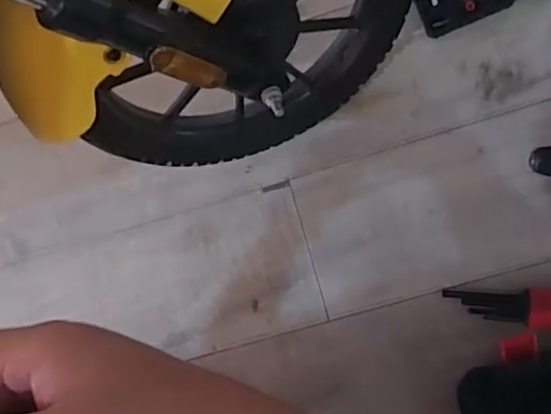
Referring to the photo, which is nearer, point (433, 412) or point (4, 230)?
point (433, 412)

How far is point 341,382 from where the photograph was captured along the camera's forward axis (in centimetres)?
69.3

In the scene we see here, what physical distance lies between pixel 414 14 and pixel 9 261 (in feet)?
2.122

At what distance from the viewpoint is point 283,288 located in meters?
0.734

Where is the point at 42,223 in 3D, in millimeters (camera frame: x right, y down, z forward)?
(-321, 25, 799)

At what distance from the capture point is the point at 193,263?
76.0 centimetres

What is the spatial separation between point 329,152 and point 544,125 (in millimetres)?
280

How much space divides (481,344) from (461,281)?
8.5 centimetres

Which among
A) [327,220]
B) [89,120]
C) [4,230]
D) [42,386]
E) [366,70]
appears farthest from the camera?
[4,230]

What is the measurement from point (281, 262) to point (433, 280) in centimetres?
20.2

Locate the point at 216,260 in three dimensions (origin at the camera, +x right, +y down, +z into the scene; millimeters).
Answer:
(-77, 75, 752)

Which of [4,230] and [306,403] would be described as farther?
[4,230]

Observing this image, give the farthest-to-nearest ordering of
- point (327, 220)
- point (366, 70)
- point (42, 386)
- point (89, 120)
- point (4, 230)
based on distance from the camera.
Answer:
point (4, 230)
point (327, 220)
point (366, 70)
point (89, 120)
point (42, 386)

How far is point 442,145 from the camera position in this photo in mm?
710

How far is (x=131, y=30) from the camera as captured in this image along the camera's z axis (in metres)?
0.407

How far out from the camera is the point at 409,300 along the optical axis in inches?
27.19

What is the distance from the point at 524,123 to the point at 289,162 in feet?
1.022

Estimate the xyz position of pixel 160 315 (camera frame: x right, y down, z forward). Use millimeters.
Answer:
(-155, 151, 765)

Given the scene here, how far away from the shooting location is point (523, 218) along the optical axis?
67.5 centimetres

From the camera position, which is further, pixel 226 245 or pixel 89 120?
pixel 226 245

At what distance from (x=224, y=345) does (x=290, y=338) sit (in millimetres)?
93

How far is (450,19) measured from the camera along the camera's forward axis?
2.281ft

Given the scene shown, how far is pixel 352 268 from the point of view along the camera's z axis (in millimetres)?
723
